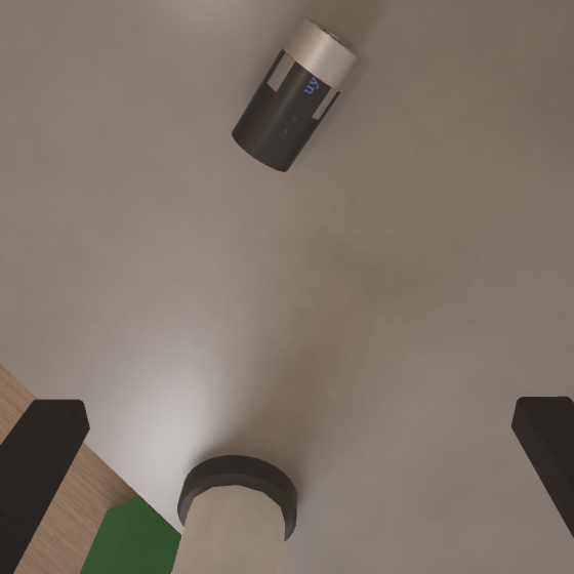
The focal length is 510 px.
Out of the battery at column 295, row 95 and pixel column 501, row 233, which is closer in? battery at column 295, row 95
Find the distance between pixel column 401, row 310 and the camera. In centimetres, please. 31
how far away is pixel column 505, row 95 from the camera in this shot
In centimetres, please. 25
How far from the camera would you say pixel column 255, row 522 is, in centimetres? 34
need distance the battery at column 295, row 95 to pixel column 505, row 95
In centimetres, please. 11
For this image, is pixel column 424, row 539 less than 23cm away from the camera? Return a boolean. false
